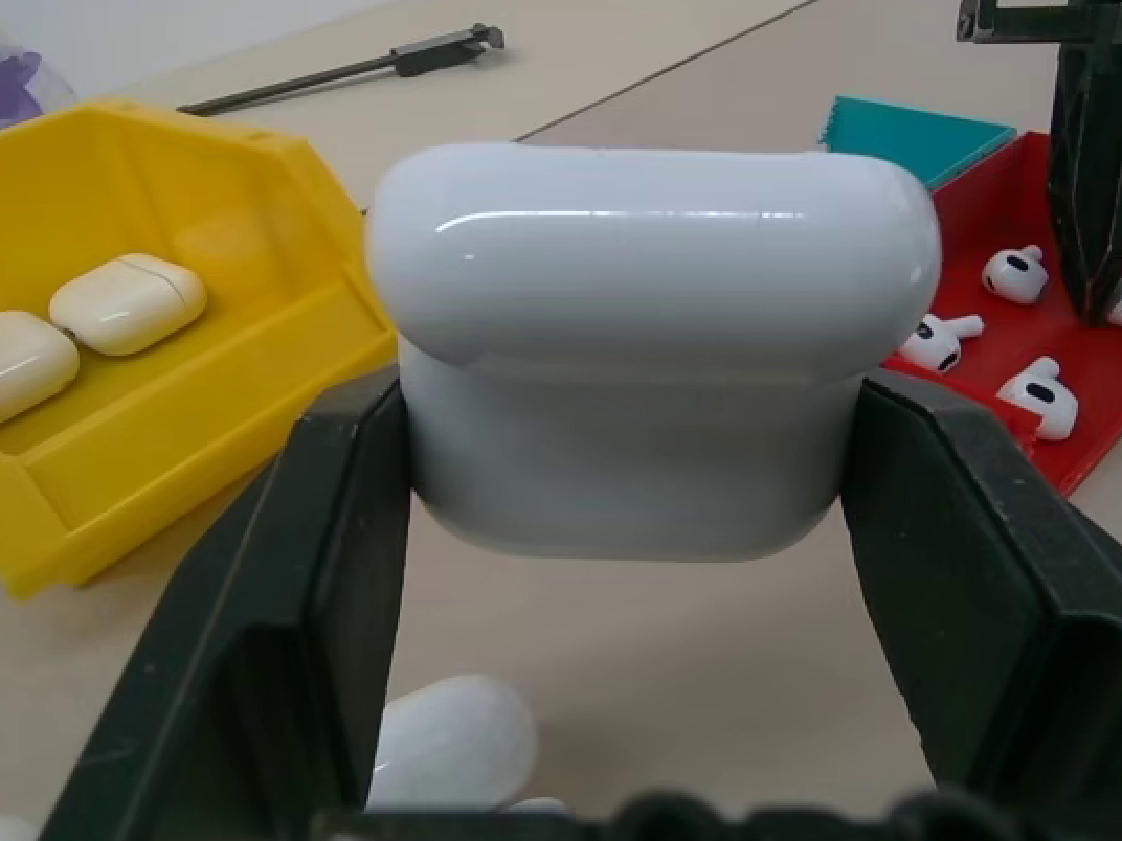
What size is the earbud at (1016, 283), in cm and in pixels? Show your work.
Actual size ≈ 1.7 cm
Endpoints: (1009, 249), (1020, 303)
Size in pixels = sqrt((1020 - 1009)^2 + (303 - 249)^2) = 55 px
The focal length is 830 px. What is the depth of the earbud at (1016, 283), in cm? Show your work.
Distance = focal length * actual size / size in pixels = 830 * 1.7 / 55 = 25.7 cm
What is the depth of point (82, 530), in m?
0.179
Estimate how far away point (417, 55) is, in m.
0.544
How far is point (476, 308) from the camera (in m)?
0.071
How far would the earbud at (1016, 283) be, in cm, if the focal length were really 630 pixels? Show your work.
Distance = focal length * actual size / size in pixels = 630 * 1.7 / 55 = 19.5 cm
